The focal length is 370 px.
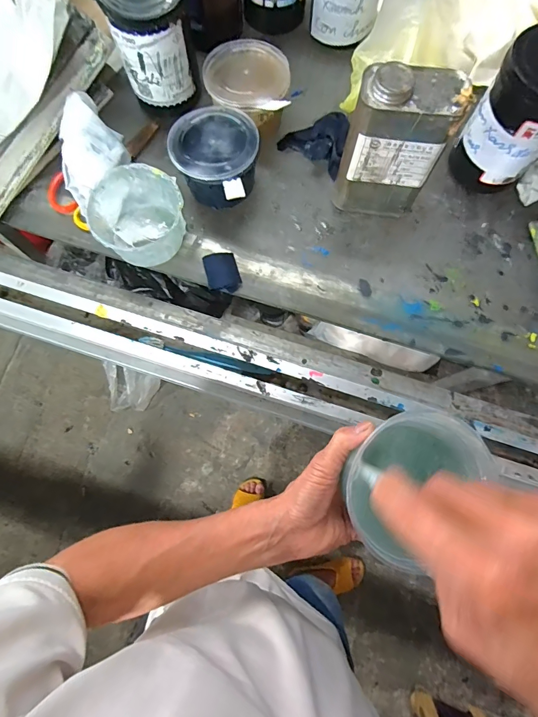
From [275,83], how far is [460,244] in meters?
0.328

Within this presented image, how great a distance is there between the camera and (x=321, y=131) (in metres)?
0.531

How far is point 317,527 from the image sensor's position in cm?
32.3

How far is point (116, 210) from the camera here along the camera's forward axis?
50.1 cm

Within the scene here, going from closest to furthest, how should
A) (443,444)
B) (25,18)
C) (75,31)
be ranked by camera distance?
(443,444) < (25,18) < (75,31)

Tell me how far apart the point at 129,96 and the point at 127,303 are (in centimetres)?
33.8

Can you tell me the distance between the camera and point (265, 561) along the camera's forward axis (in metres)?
0.322

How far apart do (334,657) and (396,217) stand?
1.712ft

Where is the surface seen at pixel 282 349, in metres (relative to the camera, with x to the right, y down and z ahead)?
(0.017, -0.011, 0.485)

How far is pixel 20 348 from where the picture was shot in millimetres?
1210

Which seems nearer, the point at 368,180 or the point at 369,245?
the point at 368,180

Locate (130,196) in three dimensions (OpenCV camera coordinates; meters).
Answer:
(-0.186, -0.218, 0.504)

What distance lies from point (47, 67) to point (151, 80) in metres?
0.125

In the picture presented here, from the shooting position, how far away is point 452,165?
0.531 meters

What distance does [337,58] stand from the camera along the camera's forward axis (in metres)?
0.578

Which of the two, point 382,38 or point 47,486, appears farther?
point 47,486

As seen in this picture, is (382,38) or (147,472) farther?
(147,472)

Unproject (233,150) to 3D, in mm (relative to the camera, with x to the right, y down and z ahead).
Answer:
(-46, -267, 480)

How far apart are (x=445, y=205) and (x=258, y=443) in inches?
35.47

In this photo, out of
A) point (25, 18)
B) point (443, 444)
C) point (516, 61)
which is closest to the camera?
point (443, 444)

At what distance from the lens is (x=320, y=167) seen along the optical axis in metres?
0.540

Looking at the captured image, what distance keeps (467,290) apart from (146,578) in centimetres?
49.4

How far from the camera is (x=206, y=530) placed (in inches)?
12.93
